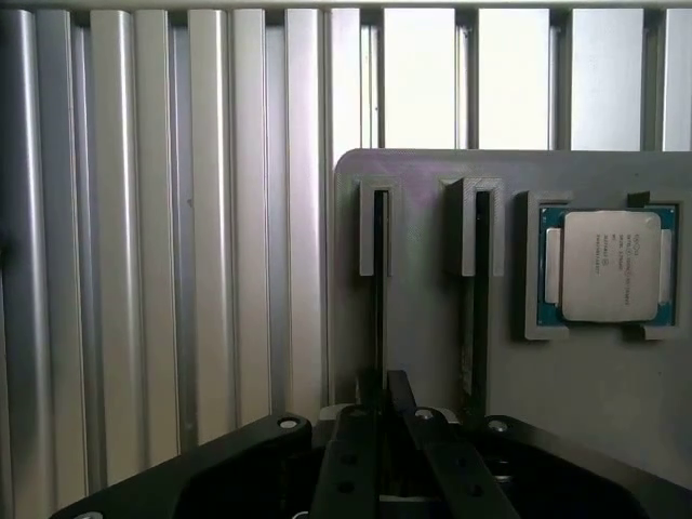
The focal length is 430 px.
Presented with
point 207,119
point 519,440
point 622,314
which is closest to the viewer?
point 519,440

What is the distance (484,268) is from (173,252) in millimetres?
128

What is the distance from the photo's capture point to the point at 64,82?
7.06 inches

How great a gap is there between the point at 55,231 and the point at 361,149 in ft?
0.445

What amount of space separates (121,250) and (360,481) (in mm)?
151

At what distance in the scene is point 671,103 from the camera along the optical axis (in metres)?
0.181

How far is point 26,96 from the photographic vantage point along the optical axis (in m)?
0.178

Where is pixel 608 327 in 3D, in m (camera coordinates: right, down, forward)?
(0.109, 0.026, 0.175)

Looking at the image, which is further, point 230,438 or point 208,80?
point 208,80

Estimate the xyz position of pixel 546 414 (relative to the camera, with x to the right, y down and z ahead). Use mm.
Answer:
(84, 62, 175)

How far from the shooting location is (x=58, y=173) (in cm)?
18.1

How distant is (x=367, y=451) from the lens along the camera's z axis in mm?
90

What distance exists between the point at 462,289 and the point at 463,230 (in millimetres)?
30

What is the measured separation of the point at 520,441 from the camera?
0.095 meters

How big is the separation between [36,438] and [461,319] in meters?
0.190

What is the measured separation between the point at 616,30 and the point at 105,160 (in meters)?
0.226

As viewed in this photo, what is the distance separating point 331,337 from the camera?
0.182 m

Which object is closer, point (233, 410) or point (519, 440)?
point (519, 440)

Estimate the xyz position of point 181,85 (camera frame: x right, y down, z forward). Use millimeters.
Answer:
(-71, -77, 182)

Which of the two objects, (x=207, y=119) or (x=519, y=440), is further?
(x=207, y=119)

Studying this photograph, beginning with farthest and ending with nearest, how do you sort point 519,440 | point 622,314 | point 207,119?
point 207,119, point 622,314, point 519,440

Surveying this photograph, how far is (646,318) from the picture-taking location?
0.161 metres

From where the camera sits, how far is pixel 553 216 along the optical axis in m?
0.161
